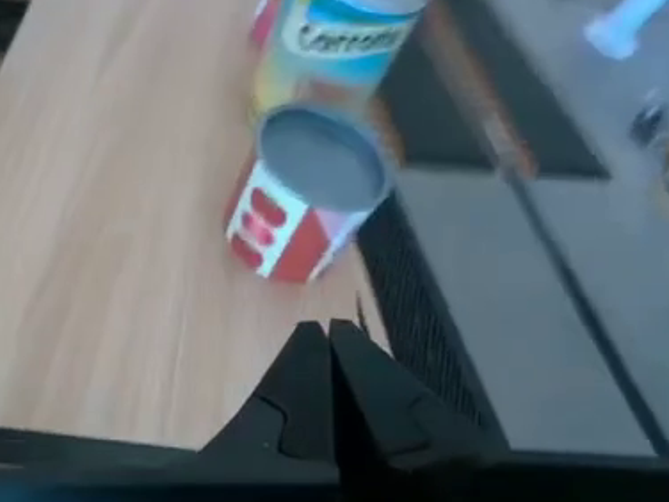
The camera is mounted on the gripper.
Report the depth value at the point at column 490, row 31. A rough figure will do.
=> 262 cm, roughly.
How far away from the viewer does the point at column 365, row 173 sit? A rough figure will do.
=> It's roughly 25 cm from the lens.
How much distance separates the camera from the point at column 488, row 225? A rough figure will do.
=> Looks like 186 cm.
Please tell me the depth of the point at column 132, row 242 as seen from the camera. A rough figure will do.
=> 25 cm.
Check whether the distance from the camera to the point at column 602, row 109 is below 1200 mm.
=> Nope.
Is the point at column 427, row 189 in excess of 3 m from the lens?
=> Nope.
